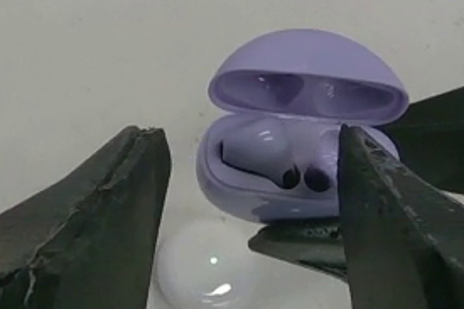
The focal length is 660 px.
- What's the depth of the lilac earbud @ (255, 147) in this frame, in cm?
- 16.0 centimeters
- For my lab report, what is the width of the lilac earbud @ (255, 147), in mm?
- 17 millimeters
